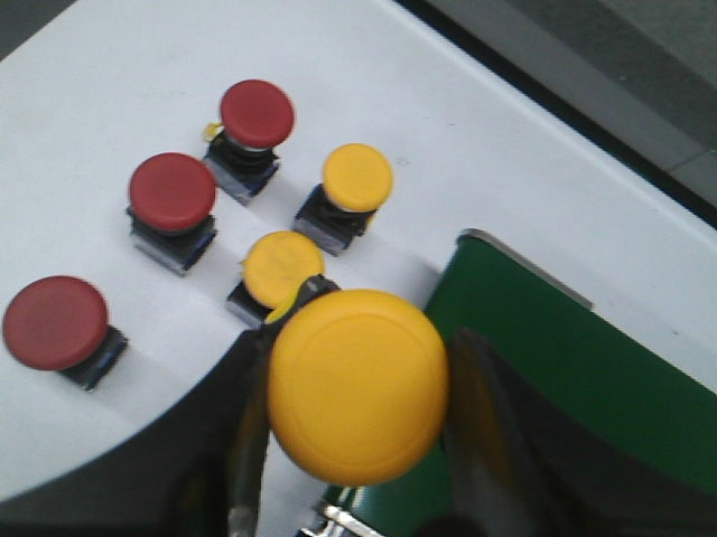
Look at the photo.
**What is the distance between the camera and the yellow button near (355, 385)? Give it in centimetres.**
10.9 centimetres.

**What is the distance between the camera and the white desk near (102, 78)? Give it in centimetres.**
34.1 centimetres.

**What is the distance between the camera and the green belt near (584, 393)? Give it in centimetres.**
28.4 centimetres.

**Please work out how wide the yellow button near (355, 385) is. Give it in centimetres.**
3.7 centimetres.

